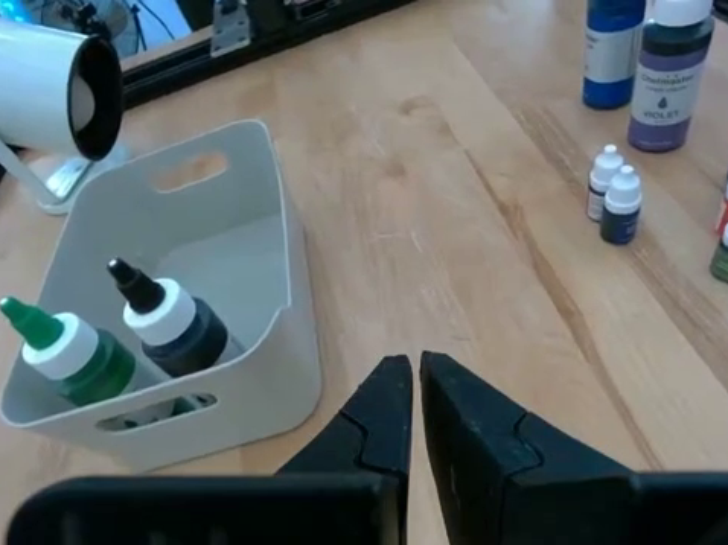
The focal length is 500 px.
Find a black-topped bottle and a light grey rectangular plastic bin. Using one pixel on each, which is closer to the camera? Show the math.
Black-topped bottle: pixel (189, 343), depth: about 22.5 cm
Light grey rectangular plastic bin: pixel (210, 235), depth: about 39.4 cm
Compare the depths: 22.5 < 39.4
Answer: black-topped bottle
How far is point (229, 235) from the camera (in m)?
0.391
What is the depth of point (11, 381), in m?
0.232
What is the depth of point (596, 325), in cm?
26.4
